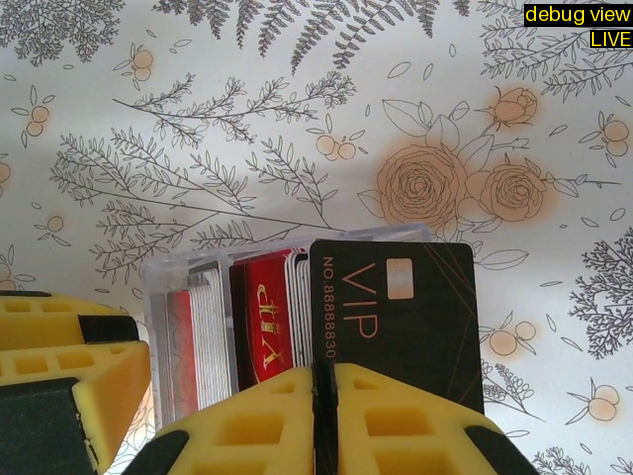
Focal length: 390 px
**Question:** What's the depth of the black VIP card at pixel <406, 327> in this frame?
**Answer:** 4 inches

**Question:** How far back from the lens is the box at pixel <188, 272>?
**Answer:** 6 inches

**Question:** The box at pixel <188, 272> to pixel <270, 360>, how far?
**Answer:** 2 inches

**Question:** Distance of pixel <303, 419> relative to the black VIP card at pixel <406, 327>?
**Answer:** 2 inches

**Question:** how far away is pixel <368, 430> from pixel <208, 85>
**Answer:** 7 inches

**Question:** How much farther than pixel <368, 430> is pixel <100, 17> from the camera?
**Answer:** 5 inches

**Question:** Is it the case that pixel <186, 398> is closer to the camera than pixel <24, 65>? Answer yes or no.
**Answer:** yes

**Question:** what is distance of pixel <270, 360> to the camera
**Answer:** 5 inches

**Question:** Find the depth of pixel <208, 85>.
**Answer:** 8 inches

